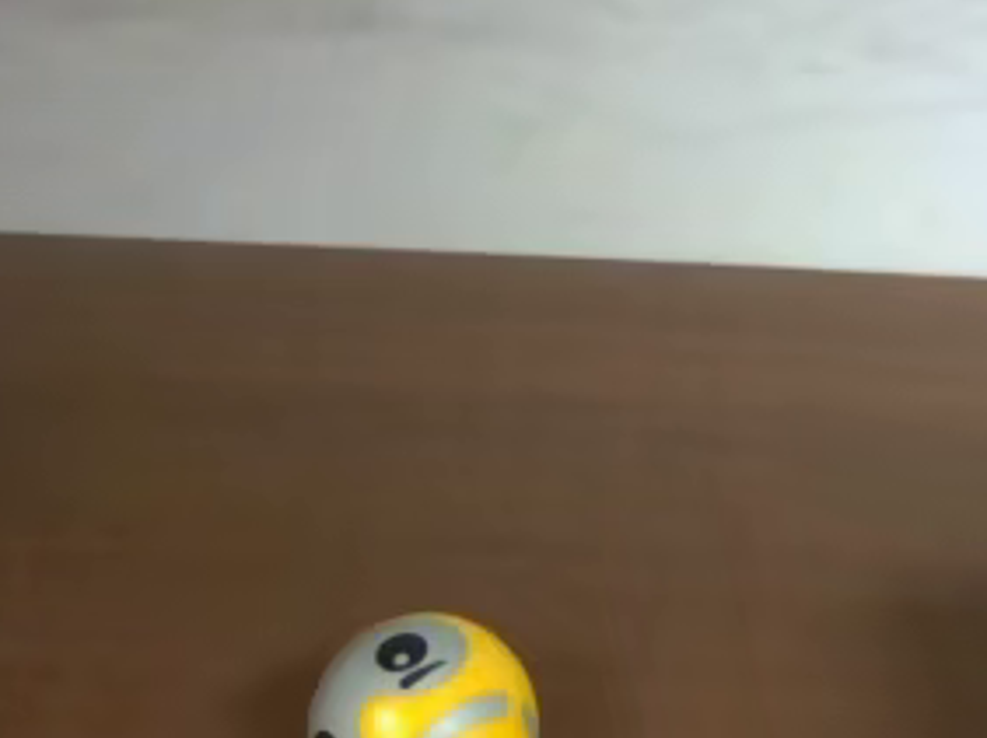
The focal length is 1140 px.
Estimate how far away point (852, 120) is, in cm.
57.4
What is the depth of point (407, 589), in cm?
38.5
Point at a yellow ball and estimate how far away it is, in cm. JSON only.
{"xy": [425, 704], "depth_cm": 27.4}
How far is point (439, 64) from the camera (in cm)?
57.2
